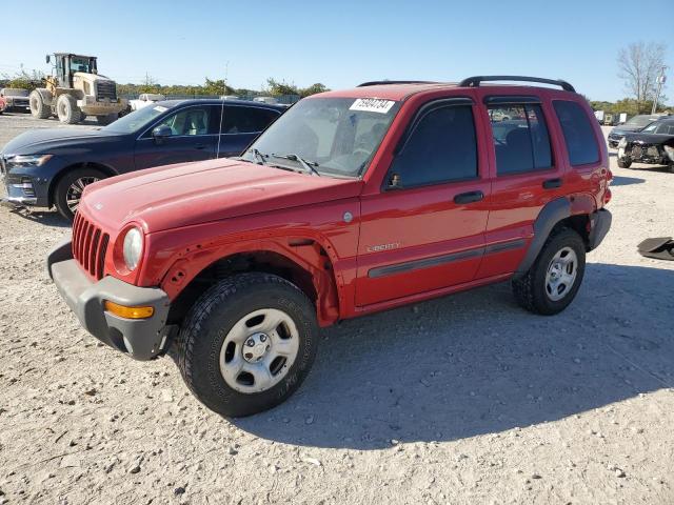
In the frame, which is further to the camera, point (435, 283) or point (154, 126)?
point (154, 126)

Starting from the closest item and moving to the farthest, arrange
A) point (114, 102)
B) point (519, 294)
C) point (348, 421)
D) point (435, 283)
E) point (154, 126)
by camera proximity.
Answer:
point (348, 421) < point (435, 283) < point (519, 294) < point (154, 126) < point (114, 102)

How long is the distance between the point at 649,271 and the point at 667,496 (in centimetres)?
415

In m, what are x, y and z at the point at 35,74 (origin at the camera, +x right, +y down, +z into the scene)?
(-24.40, -14.44, 44.47)

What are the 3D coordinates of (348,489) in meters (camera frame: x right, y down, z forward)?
(0.05, 1.14, 2.63)

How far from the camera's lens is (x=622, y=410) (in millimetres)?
3426

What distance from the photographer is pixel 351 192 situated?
3326 mm

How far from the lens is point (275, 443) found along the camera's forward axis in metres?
2.96

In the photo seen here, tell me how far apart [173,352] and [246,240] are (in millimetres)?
1089

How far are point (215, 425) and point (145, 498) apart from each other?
24.4 inches

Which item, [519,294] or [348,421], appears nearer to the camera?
[348,421]

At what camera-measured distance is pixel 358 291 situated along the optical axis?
3488 millimetres

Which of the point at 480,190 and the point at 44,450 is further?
the point at 480,190

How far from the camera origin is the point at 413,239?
363 centimetres

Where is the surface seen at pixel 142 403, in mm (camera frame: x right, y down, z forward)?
(-1156, 899, 3271)

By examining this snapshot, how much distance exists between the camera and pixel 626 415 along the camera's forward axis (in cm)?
338

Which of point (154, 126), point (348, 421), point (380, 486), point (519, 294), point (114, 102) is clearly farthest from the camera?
point (114, 102)

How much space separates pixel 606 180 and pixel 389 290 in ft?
8.59

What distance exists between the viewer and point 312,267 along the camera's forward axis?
3.33 meters

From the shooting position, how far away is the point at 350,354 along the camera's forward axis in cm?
400

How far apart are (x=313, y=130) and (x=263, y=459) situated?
234 cm

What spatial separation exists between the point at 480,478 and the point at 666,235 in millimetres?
6792

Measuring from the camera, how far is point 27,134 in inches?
312
